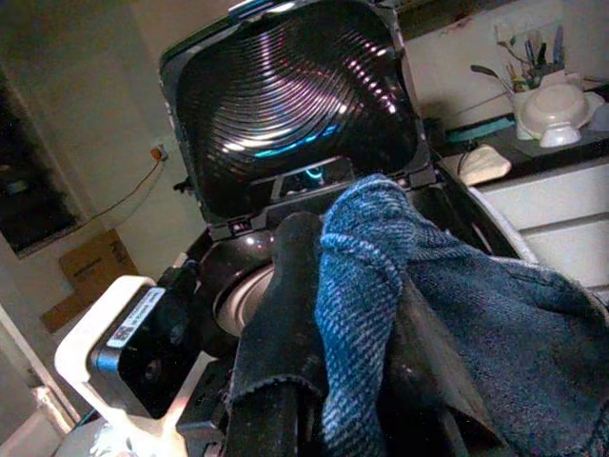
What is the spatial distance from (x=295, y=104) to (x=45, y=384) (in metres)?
0.582

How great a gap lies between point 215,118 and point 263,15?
0.209 m

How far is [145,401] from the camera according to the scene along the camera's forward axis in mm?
135

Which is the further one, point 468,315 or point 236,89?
point 236,89

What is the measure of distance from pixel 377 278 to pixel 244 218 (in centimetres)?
76.2

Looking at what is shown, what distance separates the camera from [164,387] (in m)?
0.144

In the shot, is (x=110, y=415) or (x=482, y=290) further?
(x=110, y=415)

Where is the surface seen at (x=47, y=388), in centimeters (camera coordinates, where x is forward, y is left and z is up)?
(50.3, 33.8, -21.7)

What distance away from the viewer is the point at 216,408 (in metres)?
0.148

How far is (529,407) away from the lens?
0.309ft

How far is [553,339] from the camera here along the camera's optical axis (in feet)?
0.351

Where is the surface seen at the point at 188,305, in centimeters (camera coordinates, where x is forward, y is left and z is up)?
(16.5, 5.0, -3.5)

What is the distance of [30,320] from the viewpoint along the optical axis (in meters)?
0.509

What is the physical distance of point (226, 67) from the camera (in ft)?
2.438

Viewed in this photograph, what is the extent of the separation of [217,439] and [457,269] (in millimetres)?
109

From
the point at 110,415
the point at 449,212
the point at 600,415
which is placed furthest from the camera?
the point at 449,212

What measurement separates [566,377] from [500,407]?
0.025 m

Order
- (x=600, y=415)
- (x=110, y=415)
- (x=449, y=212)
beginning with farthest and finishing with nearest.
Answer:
(x=449, y=212) > (x=110, y=415) > (x=600, y=415)

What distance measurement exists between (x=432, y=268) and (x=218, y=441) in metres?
0.107

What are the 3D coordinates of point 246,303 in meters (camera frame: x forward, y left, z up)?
(0.717, 0.106, -0.149)

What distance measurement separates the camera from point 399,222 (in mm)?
68

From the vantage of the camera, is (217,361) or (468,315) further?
(217,361)

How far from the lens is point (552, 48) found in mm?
1317
